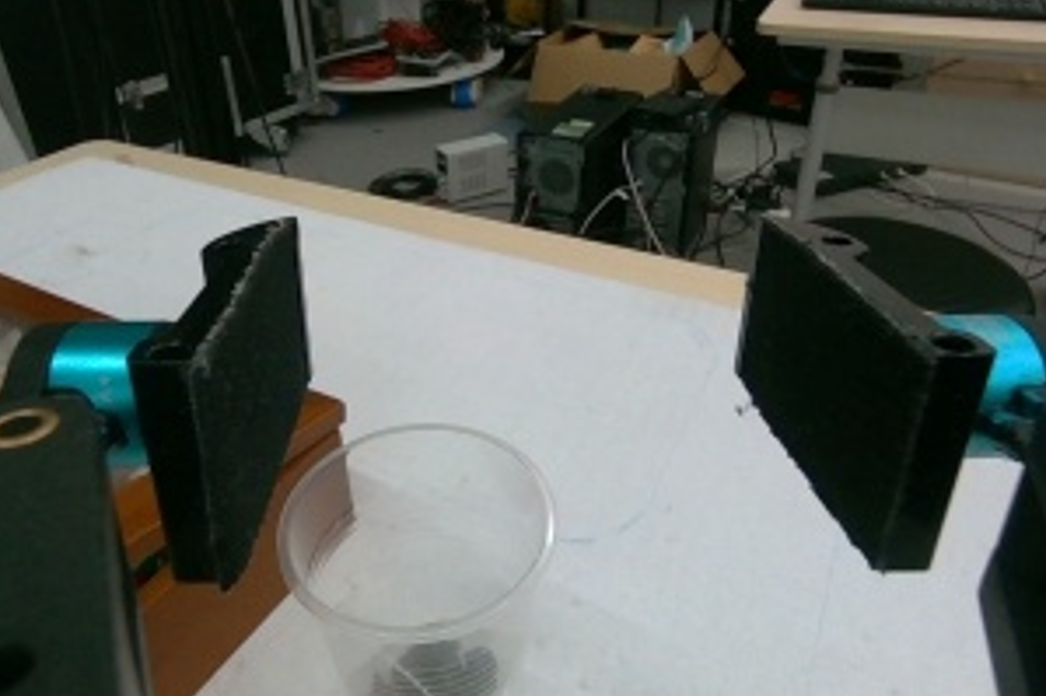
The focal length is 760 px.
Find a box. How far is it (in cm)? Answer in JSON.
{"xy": [592, 54], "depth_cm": 251.2}
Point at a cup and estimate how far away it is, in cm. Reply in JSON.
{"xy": [418, 519], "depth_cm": 23.3}
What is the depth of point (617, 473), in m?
0.33
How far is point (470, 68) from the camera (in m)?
3.02
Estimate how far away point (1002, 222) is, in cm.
197.2
